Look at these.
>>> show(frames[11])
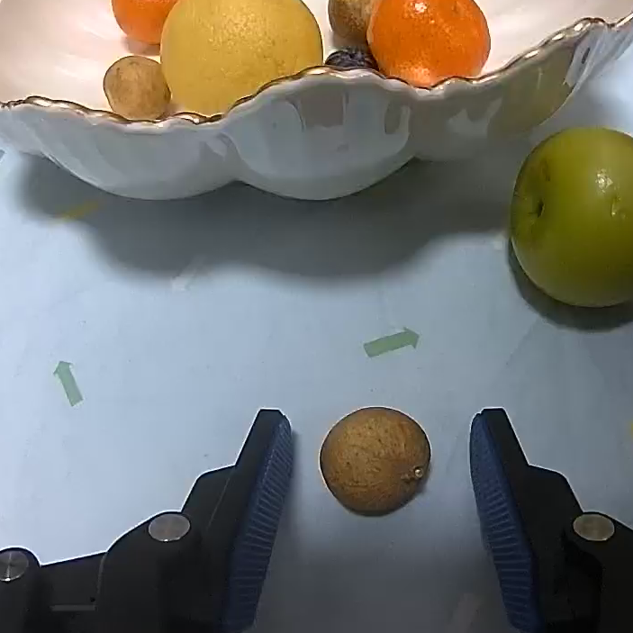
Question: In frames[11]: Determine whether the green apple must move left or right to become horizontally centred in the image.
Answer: left

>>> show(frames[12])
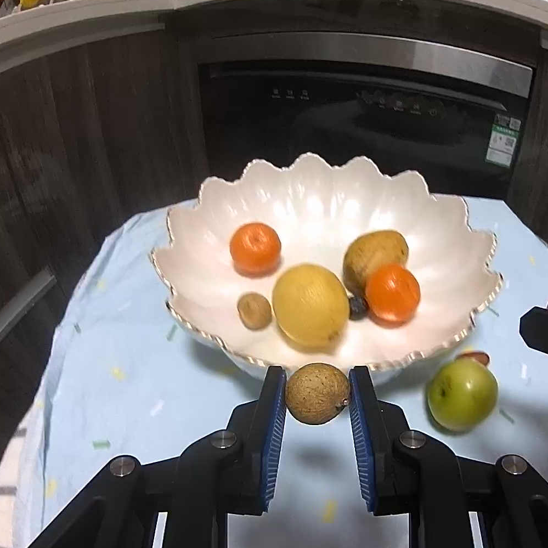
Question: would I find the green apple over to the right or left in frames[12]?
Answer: right

